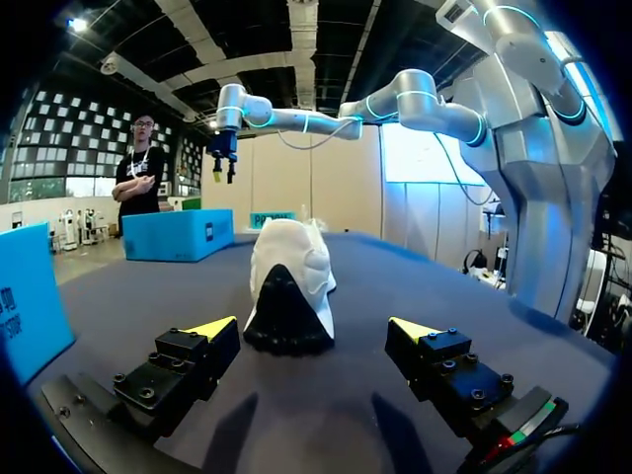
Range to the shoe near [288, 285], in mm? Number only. 166
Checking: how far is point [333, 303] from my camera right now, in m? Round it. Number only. 0.29
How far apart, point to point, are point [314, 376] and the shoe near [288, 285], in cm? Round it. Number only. 8
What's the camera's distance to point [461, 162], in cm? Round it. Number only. 151
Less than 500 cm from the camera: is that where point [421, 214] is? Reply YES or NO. YES.
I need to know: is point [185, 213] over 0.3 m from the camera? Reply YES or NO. YES.
